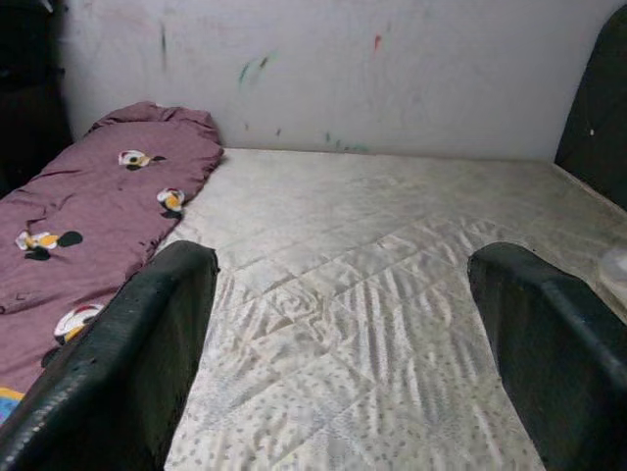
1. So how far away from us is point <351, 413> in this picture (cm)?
53.4 cm
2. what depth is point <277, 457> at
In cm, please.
47.9 cm
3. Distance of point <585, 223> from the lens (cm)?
103.1 cm
